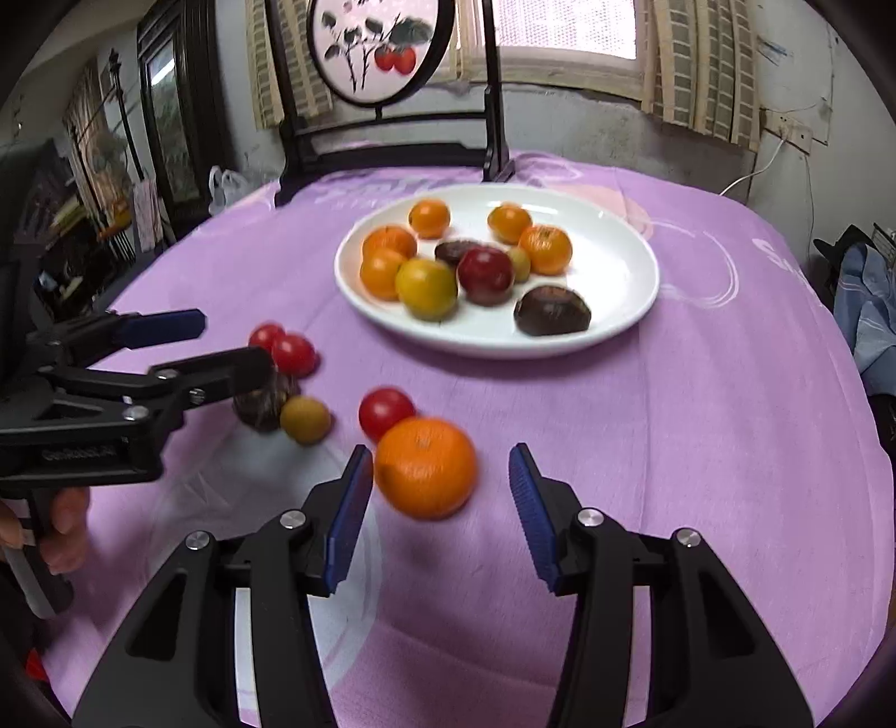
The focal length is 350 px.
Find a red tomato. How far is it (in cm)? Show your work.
Position in the image: (384, 407)
Opposite edges: (361, 426), (405, 394)
Apparent size = √((405 - 361)² + (426 - 394)²) = 54 px
Actual size ≈ 2.7 cm
Depth = focal length · actual size / apparent size = 350 · 2.7 / 54 = 17.5 cm
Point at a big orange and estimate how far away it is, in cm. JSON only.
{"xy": [424, 463], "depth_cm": 12.9}
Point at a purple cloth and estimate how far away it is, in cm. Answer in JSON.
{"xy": [723, 418], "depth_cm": 15.4}
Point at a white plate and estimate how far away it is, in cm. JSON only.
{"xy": [614, 271], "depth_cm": 24.6}
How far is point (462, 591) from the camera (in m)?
0.123
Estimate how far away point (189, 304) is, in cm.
29.3
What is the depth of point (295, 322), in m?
0.250
